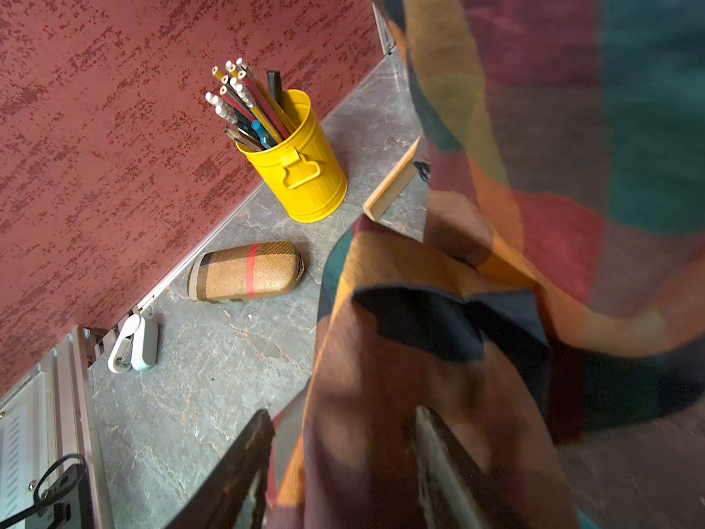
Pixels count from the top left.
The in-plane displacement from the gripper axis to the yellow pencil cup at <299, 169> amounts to 46mm to the left and 25mm up.
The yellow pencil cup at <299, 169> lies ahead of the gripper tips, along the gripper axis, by 262mm.
